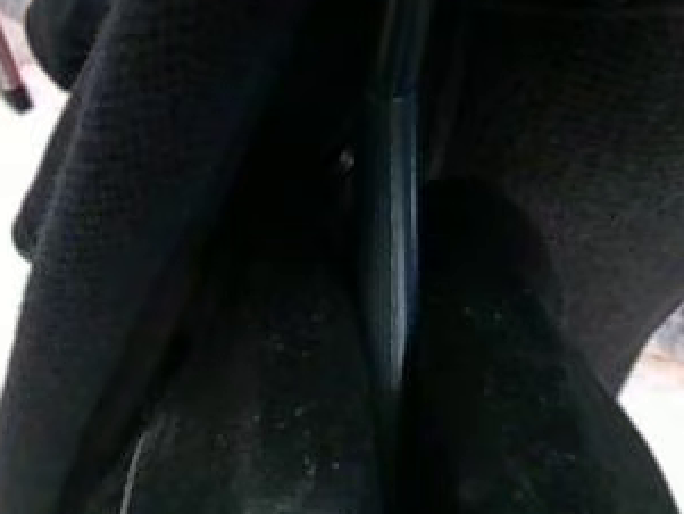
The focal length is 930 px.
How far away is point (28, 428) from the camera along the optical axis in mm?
86

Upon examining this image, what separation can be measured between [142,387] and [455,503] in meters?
0.03

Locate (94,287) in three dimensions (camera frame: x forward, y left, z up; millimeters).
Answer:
(72, 20, -2)

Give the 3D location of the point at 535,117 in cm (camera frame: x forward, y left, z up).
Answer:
(9.9, -2.1, 1.5)

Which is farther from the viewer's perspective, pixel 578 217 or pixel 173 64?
pixel 578 217

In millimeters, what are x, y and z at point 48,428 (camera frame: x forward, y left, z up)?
(84, 27, -16)

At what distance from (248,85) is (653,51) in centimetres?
4.8

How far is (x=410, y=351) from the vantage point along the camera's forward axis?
68mm

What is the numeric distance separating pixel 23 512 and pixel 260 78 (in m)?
0.06

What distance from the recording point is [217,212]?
0.07 m

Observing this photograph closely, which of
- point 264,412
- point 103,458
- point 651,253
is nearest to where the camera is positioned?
point 264,412

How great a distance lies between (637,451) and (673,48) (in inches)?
1.77

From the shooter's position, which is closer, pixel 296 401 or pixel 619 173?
pixel 296 401

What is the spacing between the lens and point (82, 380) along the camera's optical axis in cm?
7.9

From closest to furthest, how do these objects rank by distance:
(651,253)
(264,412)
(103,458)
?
(264,412)
(103,458)
(651,253)

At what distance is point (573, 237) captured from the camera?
11.0 cm

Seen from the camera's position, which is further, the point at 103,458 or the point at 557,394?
the point at 103,458

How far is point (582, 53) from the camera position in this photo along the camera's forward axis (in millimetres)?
93

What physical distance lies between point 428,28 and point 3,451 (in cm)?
6.0

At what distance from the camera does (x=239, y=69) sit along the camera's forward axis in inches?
2.40

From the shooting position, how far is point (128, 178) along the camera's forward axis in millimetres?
65

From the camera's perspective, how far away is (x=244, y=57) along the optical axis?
0.06 m
